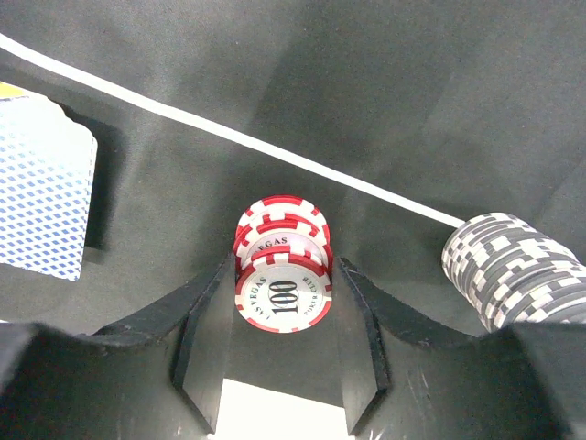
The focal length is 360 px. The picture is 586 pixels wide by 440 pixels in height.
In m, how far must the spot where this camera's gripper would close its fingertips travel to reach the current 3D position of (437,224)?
0.068

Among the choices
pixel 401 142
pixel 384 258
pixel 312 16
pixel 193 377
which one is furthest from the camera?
pixel 384 258

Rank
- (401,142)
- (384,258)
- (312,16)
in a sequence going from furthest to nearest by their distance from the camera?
(384,258), (401,142), (312,16)

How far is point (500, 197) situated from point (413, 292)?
5.8 centimetres

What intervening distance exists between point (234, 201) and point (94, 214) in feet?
0.195

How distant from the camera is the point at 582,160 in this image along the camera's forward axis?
143mm

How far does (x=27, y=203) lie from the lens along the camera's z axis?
127 mm

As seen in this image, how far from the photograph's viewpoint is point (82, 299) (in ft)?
0.560

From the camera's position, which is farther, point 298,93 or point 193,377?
point 298,93

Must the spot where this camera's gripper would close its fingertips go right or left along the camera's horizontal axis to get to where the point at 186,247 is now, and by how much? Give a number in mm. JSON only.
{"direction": "left", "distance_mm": 43}

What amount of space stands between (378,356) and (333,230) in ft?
0.284

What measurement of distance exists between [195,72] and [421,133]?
0.086 metres

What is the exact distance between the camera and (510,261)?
0.127 meters

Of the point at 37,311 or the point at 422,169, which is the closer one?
the point at 422,169

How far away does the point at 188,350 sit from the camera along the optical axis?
7.6 centimetres

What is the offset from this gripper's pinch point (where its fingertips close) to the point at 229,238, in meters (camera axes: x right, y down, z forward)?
(-0.024, -0.010, 0.007)

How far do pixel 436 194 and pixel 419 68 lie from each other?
0.051 metres

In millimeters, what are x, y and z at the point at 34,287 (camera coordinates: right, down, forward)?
(-120, 32, 167)

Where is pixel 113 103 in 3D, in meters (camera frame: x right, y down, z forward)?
(-0.064, -0.042, 0.129)

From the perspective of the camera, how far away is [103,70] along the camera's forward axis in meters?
0.124

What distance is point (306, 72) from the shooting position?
12.6cm

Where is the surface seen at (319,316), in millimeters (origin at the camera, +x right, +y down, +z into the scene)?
(11, 39, 145)

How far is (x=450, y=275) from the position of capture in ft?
0.520

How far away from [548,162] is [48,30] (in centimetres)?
19.0

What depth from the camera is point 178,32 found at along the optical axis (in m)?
0.119

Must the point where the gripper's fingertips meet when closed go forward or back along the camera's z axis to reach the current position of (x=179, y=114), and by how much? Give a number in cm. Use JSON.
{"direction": "back", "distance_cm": 1.8}
